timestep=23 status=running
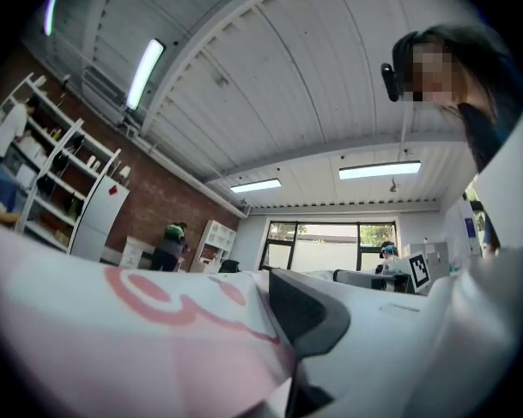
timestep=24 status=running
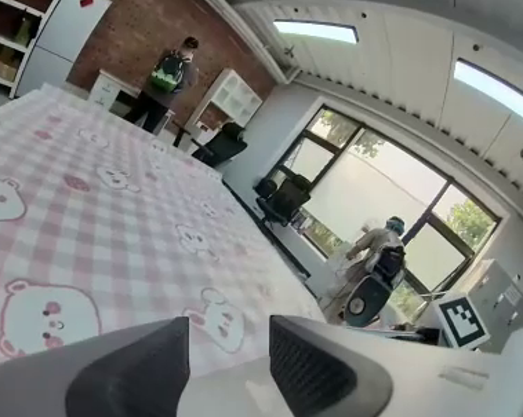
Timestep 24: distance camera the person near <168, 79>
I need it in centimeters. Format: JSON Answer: {"answer_cm": 206}
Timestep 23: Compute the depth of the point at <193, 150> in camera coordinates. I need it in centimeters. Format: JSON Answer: {"answer_cm": 244}
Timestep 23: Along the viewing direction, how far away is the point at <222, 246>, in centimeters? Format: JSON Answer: {"answer_cm": 369}
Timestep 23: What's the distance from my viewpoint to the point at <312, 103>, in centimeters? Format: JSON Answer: {"answer_cm": 124}
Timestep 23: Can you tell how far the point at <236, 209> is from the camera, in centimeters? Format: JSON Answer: {"answer_cm": 407}
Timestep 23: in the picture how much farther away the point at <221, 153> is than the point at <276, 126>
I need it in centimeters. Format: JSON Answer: {"answer_cm": 73}
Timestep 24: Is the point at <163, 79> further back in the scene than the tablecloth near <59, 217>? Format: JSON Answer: {"answer": true}
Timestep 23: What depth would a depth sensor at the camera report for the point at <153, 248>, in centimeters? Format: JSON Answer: {"answer_cm": 207}
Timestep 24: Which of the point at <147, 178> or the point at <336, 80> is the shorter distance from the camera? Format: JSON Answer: {"answer": "point at <147, 178>"}
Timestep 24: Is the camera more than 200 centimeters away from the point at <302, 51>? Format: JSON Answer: {"answer": true}
